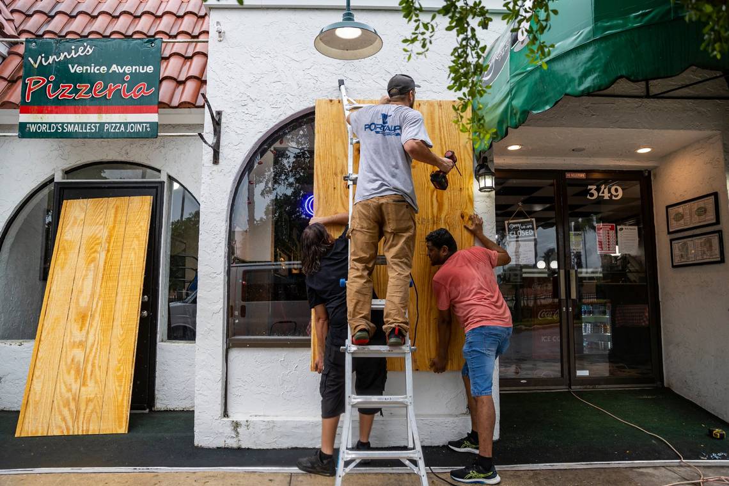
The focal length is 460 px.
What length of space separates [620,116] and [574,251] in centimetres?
182

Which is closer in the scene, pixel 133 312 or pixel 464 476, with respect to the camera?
pixel 464 476

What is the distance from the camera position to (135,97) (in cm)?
461

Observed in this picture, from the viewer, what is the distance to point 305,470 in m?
3.60

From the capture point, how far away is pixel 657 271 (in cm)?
581

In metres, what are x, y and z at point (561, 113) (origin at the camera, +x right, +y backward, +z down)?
(2.05, -4.79, -1.34)

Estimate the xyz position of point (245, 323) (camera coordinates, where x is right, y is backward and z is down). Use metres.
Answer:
(-1.14, -4.41, 0.77)

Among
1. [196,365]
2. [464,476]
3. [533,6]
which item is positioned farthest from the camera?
[196,365]

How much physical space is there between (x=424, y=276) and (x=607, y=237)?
3226 millimetres

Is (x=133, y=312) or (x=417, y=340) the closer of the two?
(x=417, y=340)

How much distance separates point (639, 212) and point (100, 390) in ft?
21.6

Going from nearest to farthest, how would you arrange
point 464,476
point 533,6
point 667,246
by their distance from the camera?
point 533,6, point 464,476, point 667,246

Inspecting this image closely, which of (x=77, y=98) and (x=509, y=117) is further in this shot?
(x=77, y=98)

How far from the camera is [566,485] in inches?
136

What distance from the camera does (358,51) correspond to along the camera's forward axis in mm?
3812

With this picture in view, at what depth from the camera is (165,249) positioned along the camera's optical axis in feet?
17.3

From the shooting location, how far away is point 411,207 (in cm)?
330

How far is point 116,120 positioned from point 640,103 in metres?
5.39

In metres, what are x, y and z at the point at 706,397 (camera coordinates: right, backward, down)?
(3.71, -4.98, 1.67)

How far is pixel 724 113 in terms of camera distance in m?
4.92

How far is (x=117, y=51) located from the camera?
470 cm

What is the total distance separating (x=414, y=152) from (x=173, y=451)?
10.7 feet

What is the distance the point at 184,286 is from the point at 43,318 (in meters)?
1.38
